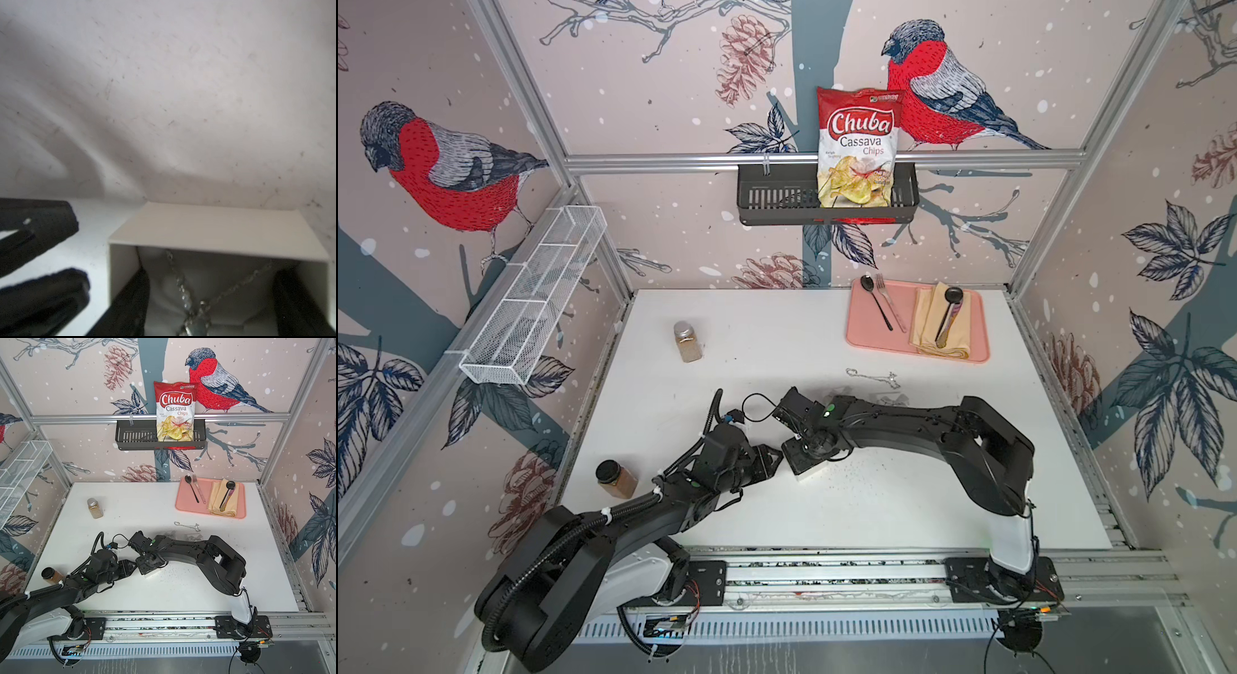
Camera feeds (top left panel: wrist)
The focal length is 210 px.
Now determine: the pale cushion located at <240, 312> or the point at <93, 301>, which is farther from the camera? The point at <93, 301>, by depth.
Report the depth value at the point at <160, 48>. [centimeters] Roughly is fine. About 9 cm from the camera.
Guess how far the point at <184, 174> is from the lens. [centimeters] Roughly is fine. Estimated at 10 cm.
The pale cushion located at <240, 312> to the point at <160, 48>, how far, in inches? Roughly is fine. My estimate is 4 in.
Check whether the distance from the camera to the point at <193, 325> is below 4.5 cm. No
